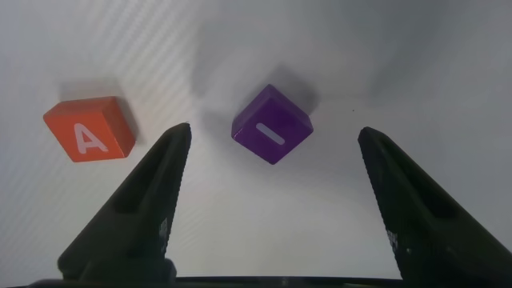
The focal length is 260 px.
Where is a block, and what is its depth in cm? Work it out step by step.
Position in the image: (270, 128)
Edge pixels: (248, 105), (292, 148)
Apparent span = √((292 - 248)² + (148 - 105)²) = 62 px
Physical span ≈ 3.1 cm
Distance = focal length · physical span / apparent span = 260 · 3.1 / 62 = 13.0 cm
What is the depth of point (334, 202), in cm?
18.1
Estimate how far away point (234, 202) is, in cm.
17.9
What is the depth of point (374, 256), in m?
0.22
